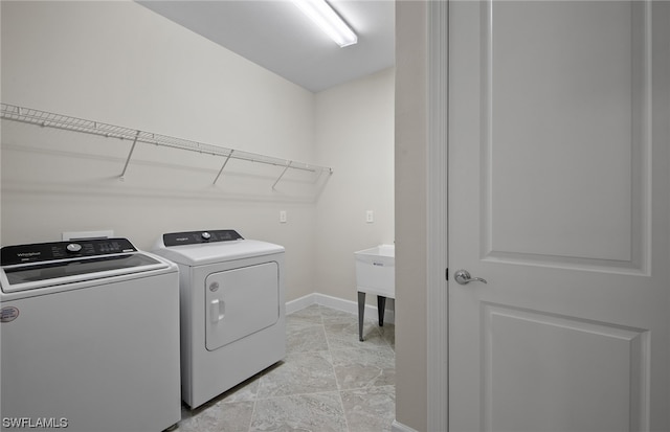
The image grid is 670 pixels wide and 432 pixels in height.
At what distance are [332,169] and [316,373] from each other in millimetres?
2088

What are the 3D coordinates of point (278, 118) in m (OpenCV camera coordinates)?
(-0.59, -1.03, 2.97)

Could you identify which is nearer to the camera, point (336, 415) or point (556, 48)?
point (556, 48)

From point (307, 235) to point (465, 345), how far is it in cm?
231

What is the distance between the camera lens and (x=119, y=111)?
1859 millimetres

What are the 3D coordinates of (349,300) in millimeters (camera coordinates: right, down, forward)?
(157, 942, 3121)

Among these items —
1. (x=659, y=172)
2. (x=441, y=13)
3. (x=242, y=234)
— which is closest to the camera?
(x=659, y=172)

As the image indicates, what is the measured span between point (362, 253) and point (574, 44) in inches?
74.1

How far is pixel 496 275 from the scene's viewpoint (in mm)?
1154

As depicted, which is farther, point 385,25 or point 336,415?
point 385,25

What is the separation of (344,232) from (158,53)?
225cm

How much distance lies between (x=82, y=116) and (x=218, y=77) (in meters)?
1.07

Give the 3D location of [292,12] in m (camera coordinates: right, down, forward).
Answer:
(-0.31, -1.47, 2.03)

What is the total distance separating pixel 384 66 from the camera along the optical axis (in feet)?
9.16

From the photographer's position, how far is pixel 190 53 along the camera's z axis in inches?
87.8

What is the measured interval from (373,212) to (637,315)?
2134 millimetres

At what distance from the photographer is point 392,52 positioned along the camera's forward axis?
255cm

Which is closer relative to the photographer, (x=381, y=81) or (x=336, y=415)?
(x=336, y=415)

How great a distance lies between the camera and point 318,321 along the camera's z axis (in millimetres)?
2877

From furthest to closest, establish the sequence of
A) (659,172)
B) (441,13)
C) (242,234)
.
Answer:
(242,234) → (441,13) → (659,172)

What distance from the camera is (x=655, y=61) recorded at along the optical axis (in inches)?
35.2

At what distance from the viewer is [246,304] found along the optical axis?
6.03 ft

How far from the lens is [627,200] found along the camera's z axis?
0.94m
